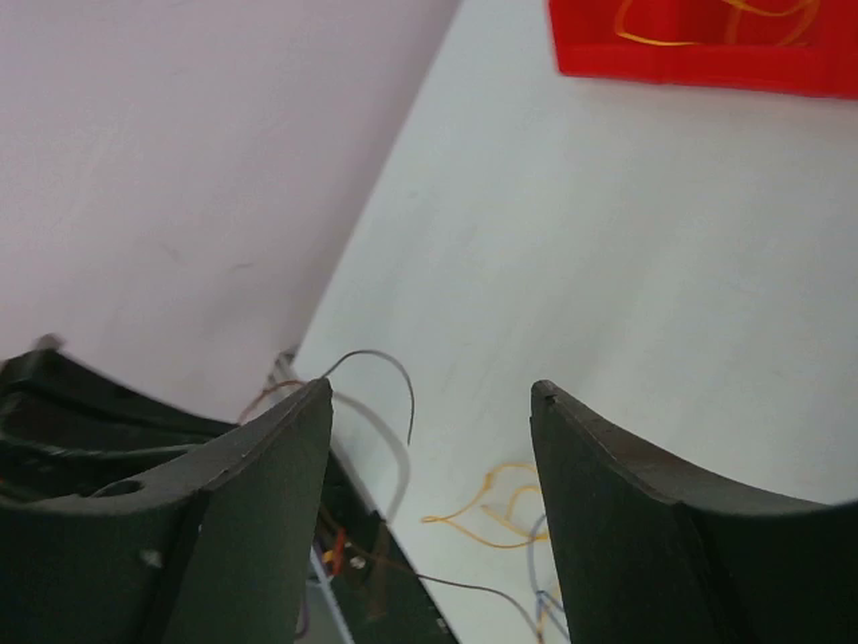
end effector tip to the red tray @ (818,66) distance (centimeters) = 33.3
